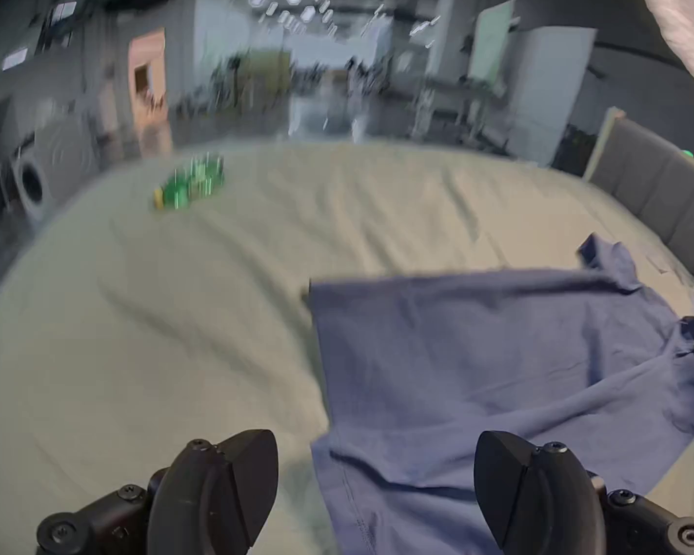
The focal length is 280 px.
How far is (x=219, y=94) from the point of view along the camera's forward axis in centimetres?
463.2

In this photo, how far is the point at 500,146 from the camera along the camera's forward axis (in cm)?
310.2

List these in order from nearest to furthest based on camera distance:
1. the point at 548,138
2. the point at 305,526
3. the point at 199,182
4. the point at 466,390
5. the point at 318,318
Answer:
the point at 305,526, the point at 466,390, the point at 318,318, the point at 199,182, the point at 548,138

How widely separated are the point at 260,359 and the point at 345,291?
106mm

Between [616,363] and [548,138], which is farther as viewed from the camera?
[548,138]

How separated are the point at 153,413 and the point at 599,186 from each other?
147.8 cm

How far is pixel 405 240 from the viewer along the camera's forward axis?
37.3 centimetres

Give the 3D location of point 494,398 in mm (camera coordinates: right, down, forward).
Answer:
(127, 103, 202)

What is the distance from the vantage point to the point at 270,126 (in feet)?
11.003

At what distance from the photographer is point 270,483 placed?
86 mm

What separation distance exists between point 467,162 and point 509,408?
2.336 ft

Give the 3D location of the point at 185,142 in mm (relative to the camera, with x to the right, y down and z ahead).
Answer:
(-2191, -1844, 3104)

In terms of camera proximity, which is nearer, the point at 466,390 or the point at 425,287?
the point at 466,390

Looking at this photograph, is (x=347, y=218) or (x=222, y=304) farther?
(x=347, y=218)

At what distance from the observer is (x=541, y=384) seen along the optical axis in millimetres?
209

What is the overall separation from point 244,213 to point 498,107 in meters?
4.148

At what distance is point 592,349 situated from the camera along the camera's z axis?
0.778ft

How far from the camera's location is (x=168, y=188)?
0.467 m

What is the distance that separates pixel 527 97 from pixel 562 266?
341.3 cm

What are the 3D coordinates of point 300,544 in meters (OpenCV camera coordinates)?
(-0.037, 0.171, 0.122)

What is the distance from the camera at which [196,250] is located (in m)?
0.349

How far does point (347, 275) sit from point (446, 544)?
273mm

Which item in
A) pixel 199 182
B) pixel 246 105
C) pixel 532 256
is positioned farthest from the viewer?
pixel 246 105
